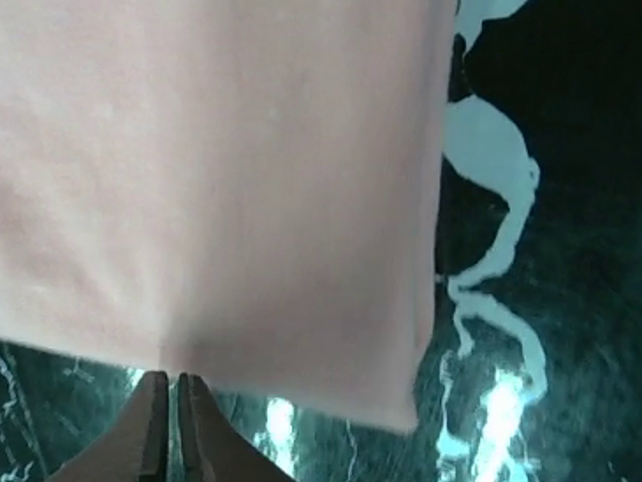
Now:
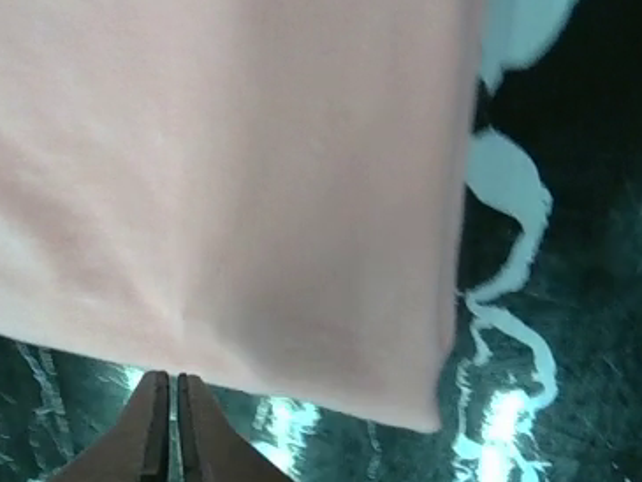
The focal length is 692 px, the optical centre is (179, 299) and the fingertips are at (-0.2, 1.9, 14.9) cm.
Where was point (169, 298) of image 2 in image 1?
[124, 286]
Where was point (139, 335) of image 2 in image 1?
[94, 325]
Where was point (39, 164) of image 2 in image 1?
out of view
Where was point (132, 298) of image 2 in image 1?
[85, 286]
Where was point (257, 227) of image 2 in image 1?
[218, 208]
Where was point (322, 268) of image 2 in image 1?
[289, 252]
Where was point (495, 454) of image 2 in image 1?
[480, 452]
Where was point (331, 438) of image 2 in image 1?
[306, 436]
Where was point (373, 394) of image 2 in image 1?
[347, 391]
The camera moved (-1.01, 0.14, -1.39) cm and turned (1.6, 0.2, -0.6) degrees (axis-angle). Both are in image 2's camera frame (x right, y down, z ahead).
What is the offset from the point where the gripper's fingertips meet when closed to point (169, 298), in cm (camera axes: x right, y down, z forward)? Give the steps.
In image 1: (124, 286)
Lens distortion: small
With the camera's turn undone = (124, 286) rotated by (-1.6, -0.2, 0.6) degrees = (122, 305)
Disparity in x = 122 - 169 = -47 px
Pixels from centre = 122 - 179 = -57 px
Depth = (focal length * move right - pixels from centre * move ahead) / disparity = (692 * (-1.01) - (-57) * (-1.39)) / (-47) = (-698.92 - 79.23) / (-47) = -778.15 / (-47) = 16.6 cm
Right of the camera = (x - centre x) * depth / focal length = (169 - 179) * 16.6 / 692 = -0.2 cm
Down from the camera = (y - centre y) * depth / focal length = (298 - 299) * 16.6 / 692 = 0.0 cm
Offset = (right, down, depth) - fingertips = (-0.2, 0.0, 16.6) - (-0.2, 1.9, 14.9) = (0.0, -1.9, 1.7) cm
Would closing now pinch that exact spot? no
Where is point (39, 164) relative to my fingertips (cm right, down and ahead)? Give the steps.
In image 1: out of view, so can't triangulate
Depth by eye: about 17.3 cm
Right of the camera = (x - centre x) * depth / focal length = (39 - 179) * 17.3 / 692 = -3.5 cm
Down from the camera = (y - centre y) * depth / focal length = (164 - 299) * 17.3 / 692 = -3.4 cm
Offset = (right, down, depth) - fingertips = (-3.5, -3.4, 17.3) - (-0.2, 1.9, 14.9) = (-3.3, -5.3, 2.4) cm
Would closing now pinch that exact spot? no
